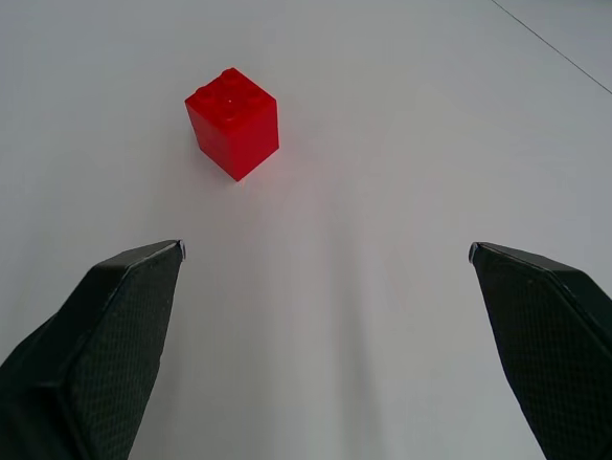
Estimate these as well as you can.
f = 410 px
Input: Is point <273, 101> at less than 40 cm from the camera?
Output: yes
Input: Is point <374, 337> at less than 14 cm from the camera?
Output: no
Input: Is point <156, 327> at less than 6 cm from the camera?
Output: no
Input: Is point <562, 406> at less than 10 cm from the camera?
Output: yes
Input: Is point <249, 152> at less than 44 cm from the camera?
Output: yes
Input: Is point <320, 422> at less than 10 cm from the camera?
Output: no
